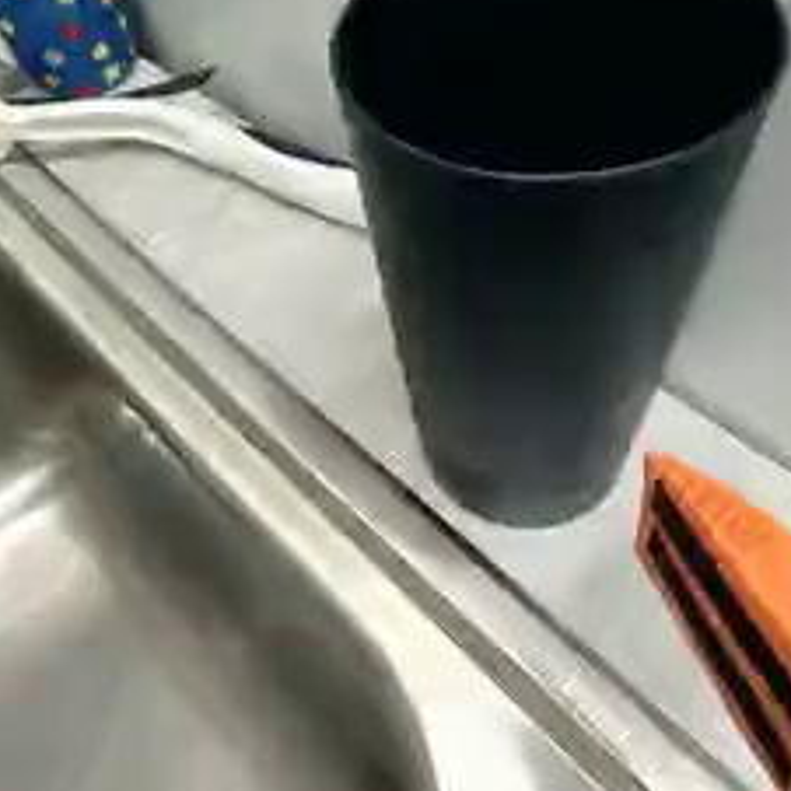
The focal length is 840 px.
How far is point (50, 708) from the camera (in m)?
0.463
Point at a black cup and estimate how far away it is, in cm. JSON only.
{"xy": [544, 278], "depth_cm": 16.5}
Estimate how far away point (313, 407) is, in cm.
31.7
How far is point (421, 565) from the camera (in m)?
0.272
